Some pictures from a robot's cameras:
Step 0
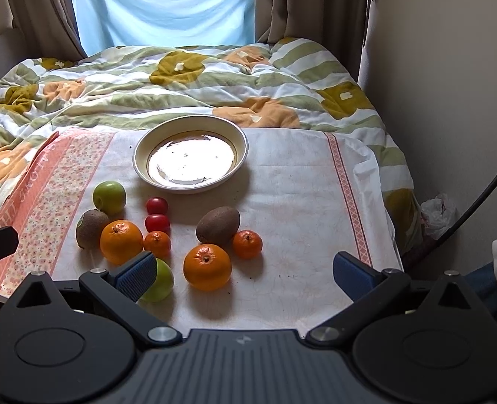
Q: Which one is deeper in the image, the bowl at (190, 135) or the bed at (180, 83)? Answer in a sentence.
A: The bed is deeper.
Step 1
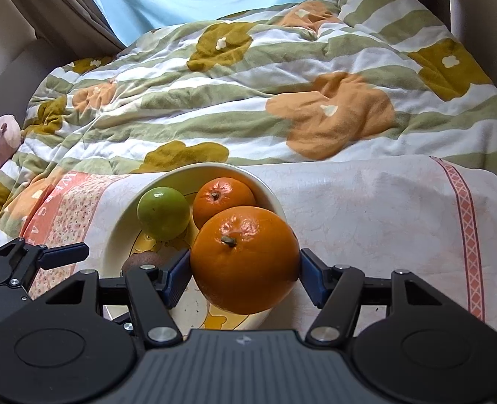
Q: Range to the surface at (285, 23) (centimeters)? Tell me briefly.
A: 79.7 cm.
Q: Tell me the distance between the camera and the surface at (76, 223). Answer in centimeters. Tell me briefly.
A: Approximately 36.3 cm.
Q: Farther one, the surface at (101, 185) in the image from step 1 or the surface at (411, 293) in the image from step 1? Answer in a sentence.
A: It's the surface at (101, 185) in the image from step 1.
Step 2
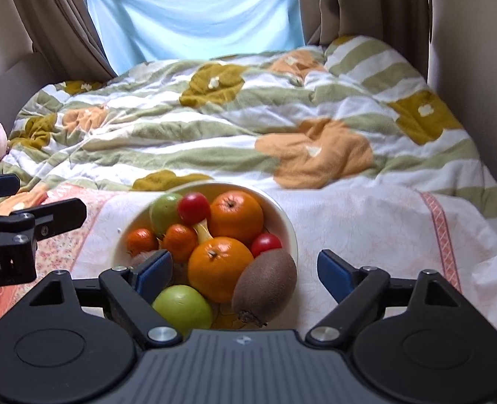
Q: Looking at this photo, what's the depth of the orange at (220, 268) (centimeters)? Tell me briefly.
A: Roughly 22.7 cm from the viewpoint.
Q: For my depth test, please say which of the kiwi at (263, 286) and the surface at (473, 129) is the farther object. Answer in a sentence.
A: The surface at (473, 129) is further away.
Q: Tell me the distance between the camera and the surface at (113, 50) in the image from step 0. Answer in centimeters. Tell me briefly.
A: About 123.2 cm from the camera.
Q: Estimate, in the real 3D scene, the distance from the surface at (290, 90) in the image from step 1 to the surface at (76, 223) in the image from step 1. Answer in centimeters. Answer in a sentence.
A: My estimate is 55.2 cm.
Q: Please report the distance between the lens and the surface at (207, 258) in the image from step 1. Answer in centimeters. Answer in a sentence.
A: That's 12.4 cm.
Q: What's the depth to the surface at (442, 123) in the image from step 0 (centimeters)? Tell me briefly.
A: About 76.4 cm.
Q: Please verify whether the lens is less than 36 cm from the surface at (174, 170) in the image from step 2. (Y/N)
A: N
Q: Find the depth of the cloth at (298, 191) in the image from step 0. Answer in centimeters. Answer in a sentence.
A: That's 44.6 cm.
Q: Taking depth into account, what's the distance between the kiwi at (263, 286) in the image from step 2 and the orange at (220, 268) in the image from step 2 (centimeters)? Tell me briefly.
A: Approximately 4.7 cm.
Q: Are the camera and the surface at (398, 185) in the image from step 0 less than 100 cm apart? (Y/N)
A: Y
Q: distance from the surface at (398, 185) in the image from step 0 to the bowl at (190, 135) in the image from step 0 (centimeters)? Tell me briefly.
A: Somewhere around 54.8 cm.
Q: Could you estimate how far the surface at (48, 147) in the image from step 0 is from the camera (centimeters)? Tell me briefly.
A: Depth: 50.6 cm.
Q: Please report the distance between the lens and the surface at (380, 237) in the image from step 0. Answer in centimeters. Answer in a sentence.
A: Its depth is about 35.6 cm.
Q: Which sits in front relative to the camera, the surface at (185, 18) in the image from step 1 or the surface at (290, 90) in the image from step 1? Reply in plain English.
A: The surface at (290, 90) in the image from step 1, it seems.
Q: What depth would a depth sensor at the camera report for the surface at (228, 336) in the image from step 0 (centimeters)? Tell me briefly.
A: Depth: 5.9 cm.
